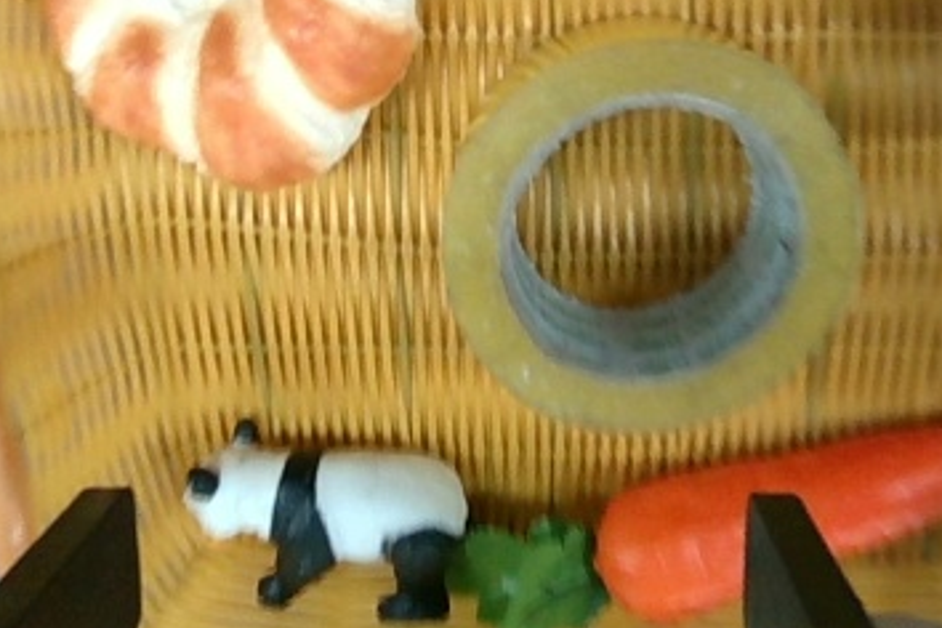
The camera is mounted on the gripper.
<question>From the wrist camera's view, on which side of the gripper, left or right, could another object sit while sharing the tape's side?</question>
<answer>Right</answer>
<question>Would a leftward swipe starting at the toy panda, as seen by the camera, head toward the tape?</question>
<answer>No</answer>
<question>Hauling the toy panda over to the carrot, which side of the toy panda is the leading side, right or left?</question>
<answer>Right</answer>
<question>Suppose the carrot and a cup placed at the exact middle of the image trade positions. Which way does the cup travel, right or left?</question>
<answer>Right</answer>
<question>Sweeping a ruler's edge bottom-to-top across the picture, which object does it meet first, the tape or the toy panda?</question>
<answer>The toy panda</answer>
